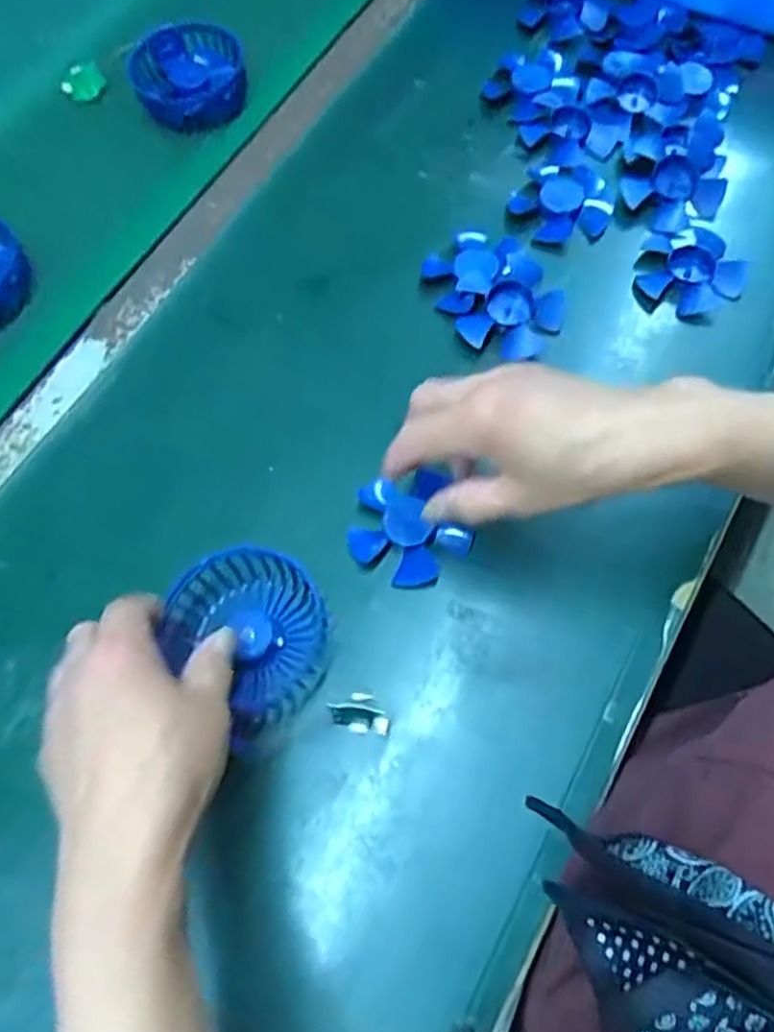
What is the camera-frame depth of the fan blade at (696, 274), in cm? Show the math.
Opposite edges: (634, 273), (746, 273)
Real size parallel to the image plane: about 7.6 cm
Size in the image = 746 - 634 = 112 px
Focal length: about 710 px
Depth = focal length * real size / size in the image = 710 * 7.6 / 112 = 48.2 cm
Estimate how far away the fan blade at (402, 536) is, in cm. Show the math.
Opposite edges: (347, 536), (474, 536)
Real size parallel to the image plane: about 7.5 cm
Size in the image = 474 - 347 = 127 px
Depth = focal length * real size / size in the image = 710 * 7.5 / 127 = 41.9 cm
